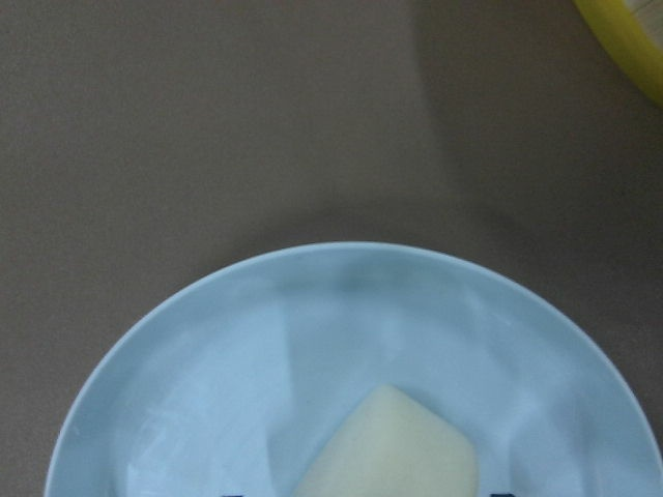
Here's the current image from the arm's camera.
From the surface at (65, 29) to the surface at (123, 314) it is 4 inches.
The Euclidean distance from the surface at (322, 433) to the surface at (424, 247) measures 3 inches.
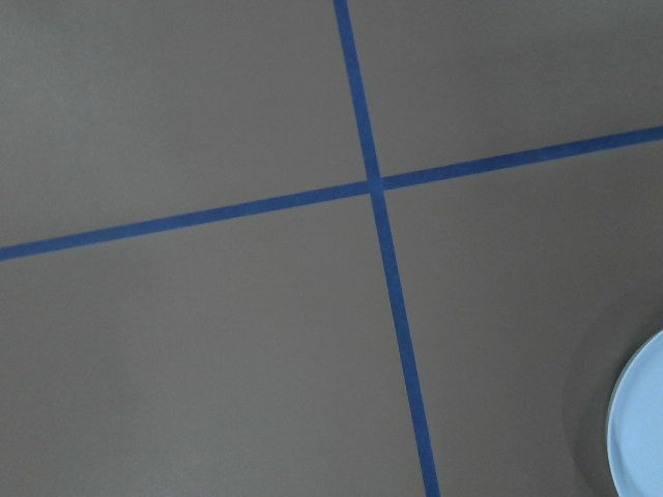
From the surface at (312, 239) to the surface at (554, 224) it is 7 inches.
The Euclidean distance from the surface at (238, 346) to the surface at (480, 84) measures 10 inches.
